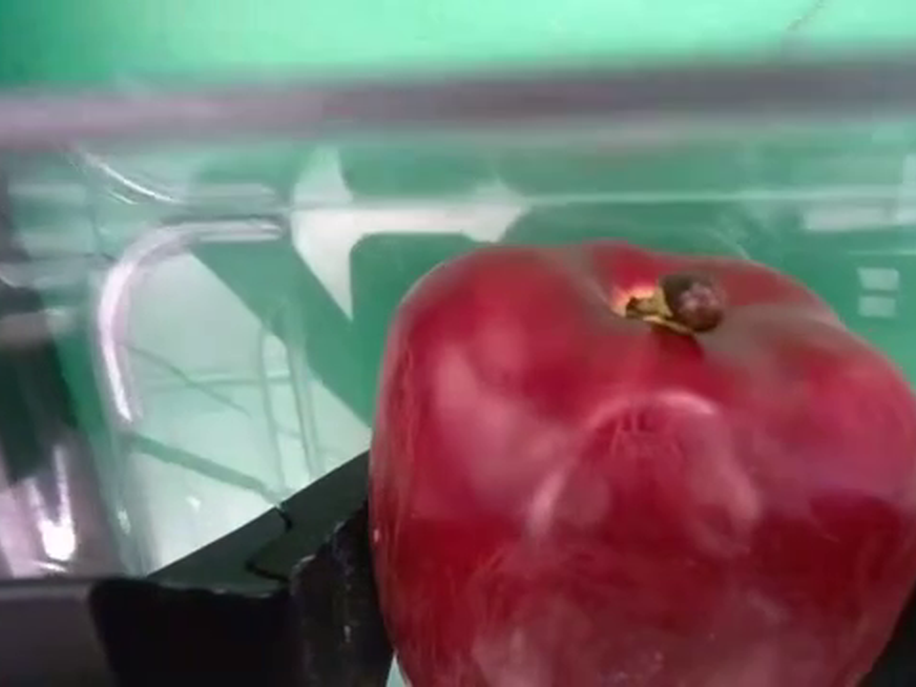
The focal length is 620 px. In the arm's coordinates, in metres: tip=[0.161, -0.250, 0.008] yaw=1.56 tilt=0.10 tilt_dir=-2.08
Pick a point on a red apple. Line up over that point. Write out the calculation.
Red apple: at (651, 476)
Where the gripper would land: (599, 457)
Offset right in the image ~ 0.005 m
Offset up in the image ~ 0.021 m, ignoring height (the point only appears below the landing spot because of the viewpoint)
Image right, in the arm's axes = (cos(yaw), sin(yaw)) = (cos(1.56), sin(1.56)) = (0.011, 1.000)
Image up, in the arm's axes = (-sin(yaw), cos(yaw)) = (-1.000, 0.011)
Move = offset right * image right + offset up * image up = 0.005 * (0.011, 1.000) + 0.021 * (-1.000, 0.011) = (-0.021, 0.005) m
Target = tip + move = (0.161, -0.250) + (-0.021, 0.005) = (0.140, -0.245) m
Length of the move = sqrt((-0.021)**2 + 0.005**2) = 0.022 m
Lined up to begin with (within 0.02 m)? 0.022 >= 0.02, so no
